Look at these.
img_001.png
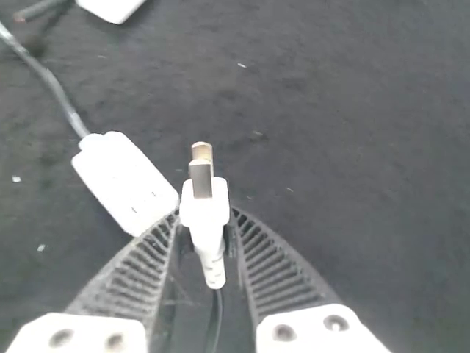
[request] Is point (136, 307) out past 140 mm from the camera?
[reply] No.
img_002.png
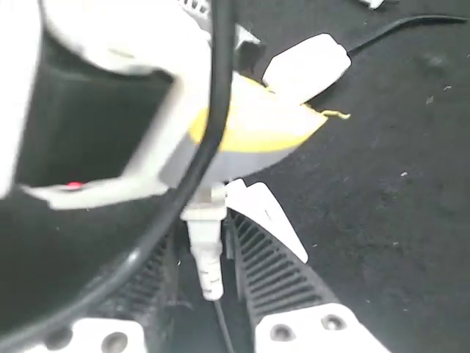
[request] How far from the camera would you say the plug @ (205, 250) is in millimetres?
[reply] About 118 mm.
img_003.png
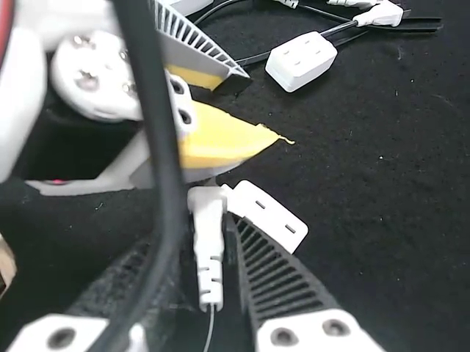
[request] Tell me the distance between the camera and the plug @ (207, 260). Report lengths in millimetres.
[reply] About 109 mm.
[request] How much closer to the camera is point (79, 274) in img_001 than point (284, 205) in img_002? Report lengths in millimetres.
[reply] 31 mm.
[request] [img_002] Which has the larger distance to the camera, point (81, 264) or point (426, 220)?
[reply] Point (426, 220).
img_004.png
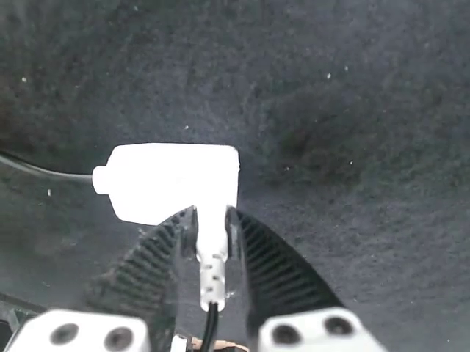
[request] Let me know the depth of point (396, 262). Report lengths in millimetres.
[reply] About 162 mm.
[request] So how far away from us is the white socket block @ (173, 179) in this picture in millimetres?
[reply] About 124 mm.
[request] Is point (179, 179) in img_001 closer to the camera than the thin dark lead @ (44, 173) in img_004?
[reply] No.
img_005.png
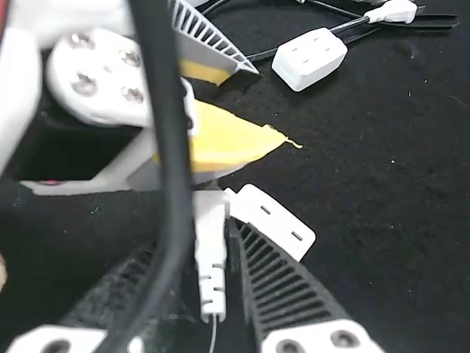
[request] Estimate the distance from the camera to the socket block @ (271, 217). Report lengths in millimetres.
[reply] About 201 mm.
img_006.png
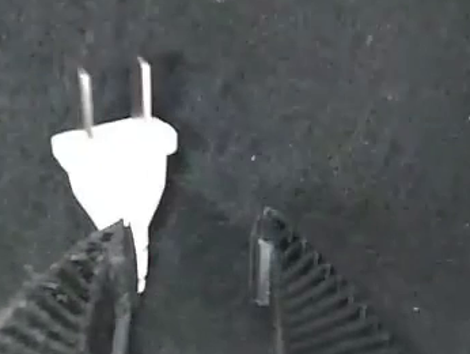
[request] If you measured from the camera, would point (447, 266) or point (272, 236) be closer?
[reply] Point (272, 236).
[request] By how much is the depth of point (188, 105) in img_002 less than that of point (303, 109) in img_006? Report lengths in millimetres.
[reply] 64 mm.
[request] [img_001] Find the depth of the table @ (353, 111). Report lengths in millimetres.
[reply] About 205 mm.
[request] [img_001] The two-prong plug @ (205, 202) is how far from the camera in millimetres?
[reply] About 110 mm.
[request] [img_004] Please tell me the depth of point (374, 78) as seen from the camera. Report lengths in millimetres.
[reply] About 101 mm.
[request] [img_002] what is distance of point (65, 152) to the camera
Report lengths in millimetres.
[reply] About 71 mm.
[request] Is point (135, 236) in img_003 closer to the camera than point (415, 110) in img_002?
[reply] Yes.
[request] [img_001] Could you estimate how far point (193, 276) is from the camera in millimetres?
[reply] About 165 mm.
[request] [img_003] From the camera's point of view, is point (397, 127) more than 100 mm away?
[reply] Yes.
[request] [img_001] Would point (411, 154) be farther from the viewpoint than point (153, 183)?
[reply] Yes.
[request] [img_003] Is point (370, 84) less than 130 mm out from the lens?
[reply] No.
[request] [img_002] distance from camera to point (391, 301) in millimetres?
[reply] About 188 mm.
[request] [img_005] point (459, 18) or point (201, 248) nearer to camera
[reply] Point (201, 248).
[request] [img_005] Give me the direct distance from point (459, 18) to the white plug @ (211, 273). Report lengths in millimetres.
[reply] About 310 mm.
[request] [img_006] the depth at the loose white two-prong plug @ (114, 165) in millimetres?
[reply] About 130 mm.
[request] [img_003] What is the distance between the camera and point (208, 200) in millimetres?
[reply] About 120 mm.
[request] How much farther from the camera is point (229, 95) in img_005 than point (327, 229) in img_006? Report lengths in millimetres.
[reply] 86 mm.
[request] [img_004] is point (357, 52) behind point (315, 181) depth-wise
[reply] No.
